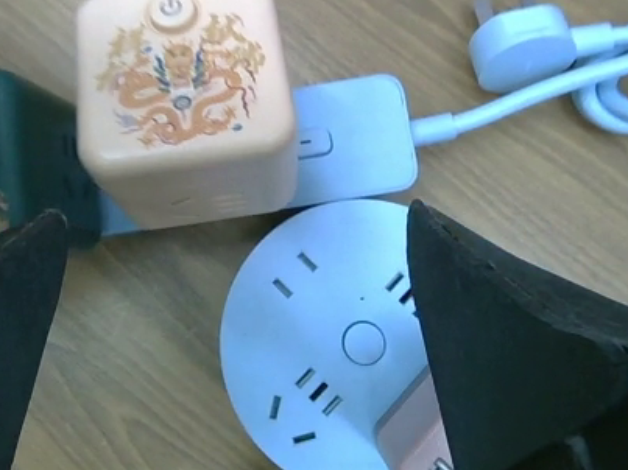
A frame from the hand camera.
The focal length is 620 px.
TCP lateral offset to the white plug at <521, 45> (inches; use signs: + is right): +4.0
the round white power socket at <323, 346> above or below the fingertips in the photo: below
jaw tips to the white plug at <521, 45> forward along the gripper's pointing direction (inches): 3.5
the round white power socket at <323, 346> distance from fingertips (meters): 0.087
